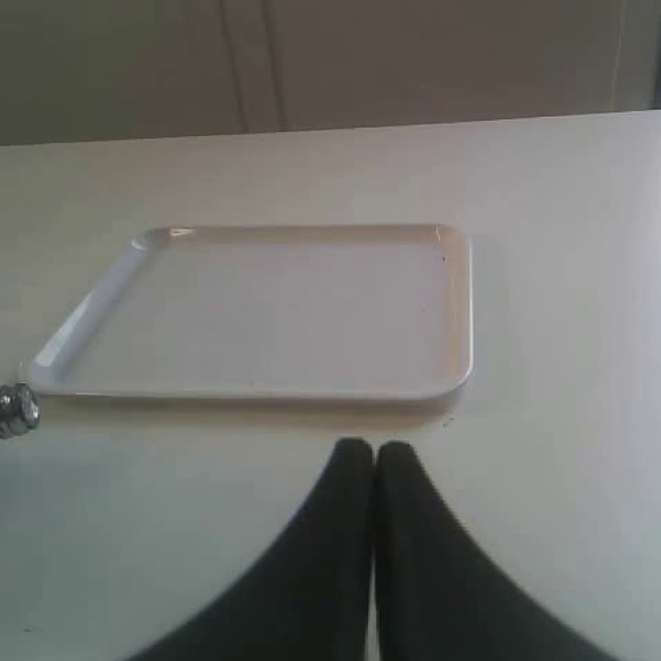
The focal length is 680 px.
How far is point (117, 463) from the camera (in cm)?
36.3
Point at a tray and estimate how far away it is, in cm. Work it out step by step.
Pixel: (264, 313)
Edges: (70, 313), (471, 313)
Apparent size = 471 - 70 = 401 px
True size: about 27.0 cm
Distance from the camera = focal length * true size / apparent size = 680 * 27.0 / 401 = 45.8 cm
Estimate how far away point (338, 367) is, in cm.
40.8
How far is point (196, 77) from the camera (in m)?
0.724
